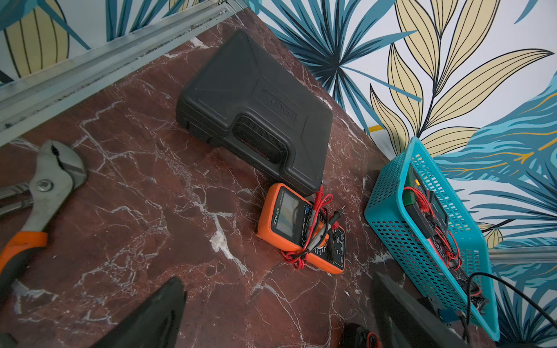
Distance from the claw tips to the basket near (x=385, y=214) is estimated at 36.0 centimetres.
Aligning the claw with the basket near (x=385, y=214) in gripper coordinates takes 21.3 centimetres to the right and 15.3 centimetres down.
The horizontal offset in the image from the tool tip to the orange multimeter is 1.0 centimetres to the right.
